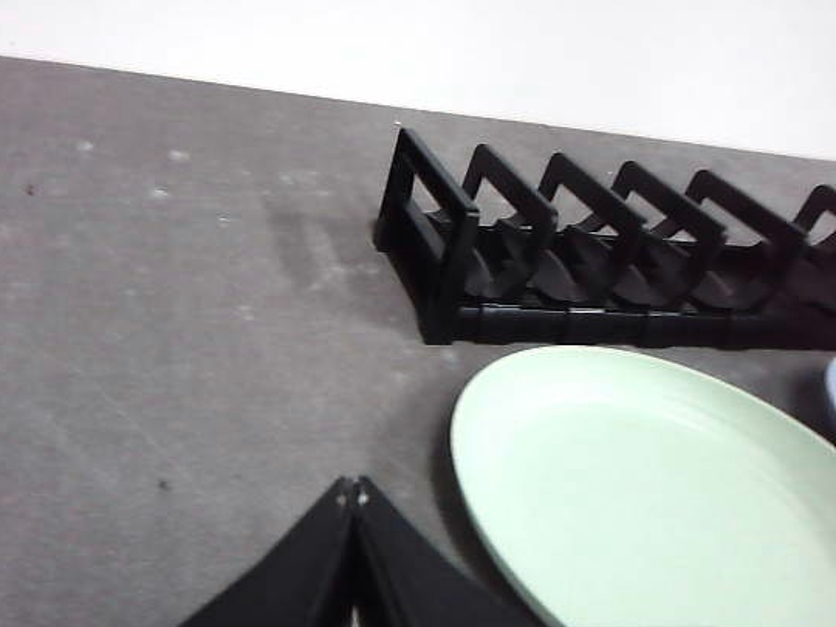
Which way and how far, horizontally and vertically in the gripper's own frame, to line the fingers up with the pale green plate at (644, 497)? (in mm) 127 mm to the right; 93 mm down
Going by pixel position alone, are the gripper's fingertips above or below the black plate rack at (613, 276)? below
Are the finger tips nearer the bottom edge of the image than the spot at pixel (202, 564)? no
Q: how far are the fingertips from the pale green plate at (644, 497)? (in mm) 219 mm
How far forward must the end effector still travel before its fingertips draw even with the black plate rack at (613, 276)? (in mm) 304 mm
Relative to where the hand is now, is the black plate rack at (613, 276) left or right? right
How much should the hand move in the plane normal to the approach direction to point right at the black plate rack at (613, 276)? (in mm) 159 mm to the right; 31 mm down
